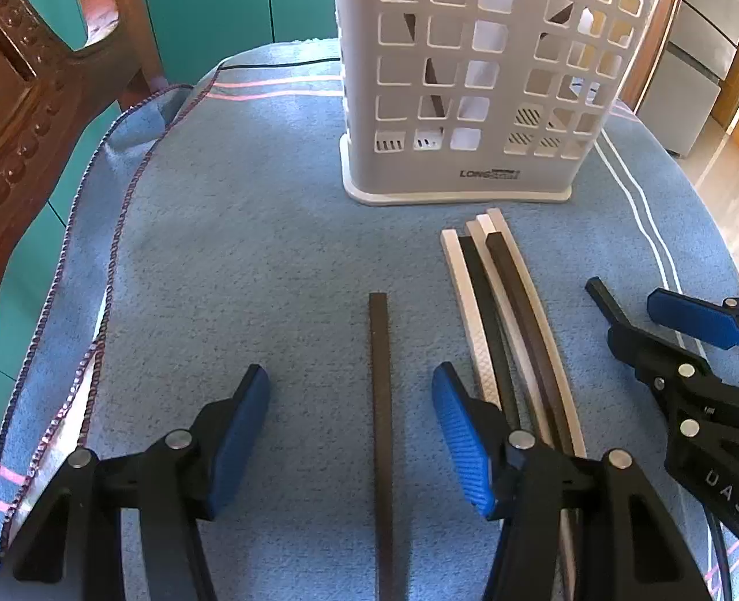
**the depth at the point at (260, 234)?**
The camera is 14.9 centimeters from the point at (260, 234).

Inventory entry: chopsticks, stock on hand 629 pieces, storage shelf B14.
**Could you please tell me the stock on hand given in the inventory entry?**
629 pieces

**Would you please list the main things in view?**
Plastic basket, light and dark sticks, blue cloth, carved wooden chair, robot grippers

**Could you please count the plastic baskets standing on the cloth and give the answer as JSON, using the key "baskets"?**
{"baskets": 1}

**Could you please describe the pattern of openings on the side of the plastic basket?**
The side of the basket has rows of squarish holes with rounded corners.

